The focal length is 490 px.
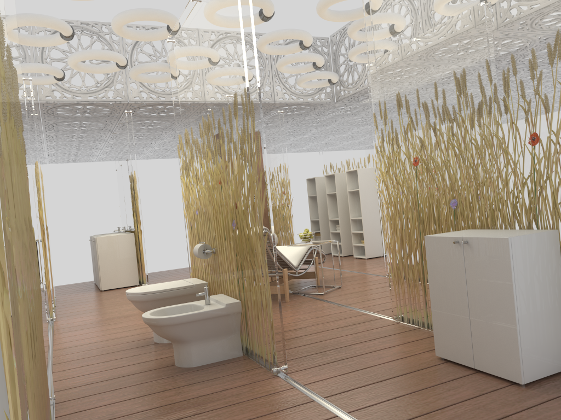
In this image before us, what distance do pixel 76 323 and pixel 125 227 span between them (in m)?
3.34

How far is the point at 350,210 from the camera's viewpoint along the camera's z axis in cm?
814

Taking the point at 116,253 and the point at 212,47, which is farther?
the point at 116,253

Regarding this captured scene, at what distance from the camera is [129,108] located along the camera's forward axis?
781cm

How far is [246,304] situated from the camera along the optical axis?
3150 millimetres

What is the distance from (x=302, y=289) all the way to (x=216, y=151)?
102 inches

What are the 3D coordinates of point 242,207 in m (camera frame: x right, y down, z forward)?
(-0.24, -0.02, 3.05)

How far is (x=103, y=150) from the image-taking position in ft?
39.5

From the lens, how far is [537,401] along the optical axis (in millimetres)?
2174

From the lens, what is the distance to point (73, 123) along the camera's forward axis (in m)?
8.57

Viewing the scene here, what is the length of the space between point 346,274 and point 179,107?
10.9ft

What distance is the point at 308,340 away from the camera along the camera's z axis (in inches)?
138

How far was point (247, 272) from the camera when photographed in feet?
10.1

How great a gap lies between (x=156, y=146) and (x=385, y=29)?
9.55 metres

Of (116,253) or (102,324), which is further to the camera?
(116,253)

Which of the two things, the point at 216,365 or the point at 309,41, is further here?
the point at 309,41

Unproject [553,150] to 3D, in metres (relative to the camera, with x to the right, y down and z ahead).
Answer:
(1.39, -0.30, 2.47)

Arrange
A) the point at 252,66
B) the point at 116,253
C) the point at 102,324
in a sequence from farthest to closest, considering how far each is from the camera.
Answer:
the point at 116,253, the point at 102,324, the point at 252,66

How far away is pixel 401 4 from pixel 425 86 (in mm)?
638

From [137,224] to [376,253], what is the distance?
3762mm

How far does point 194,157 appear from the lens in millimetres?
3944

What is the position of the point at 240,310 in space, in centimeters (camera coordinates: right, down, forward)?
(-27, 67, 322)

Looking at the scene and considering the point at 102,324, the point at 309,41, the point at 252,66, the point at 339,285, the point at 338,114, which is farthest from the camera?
the point at 338,114
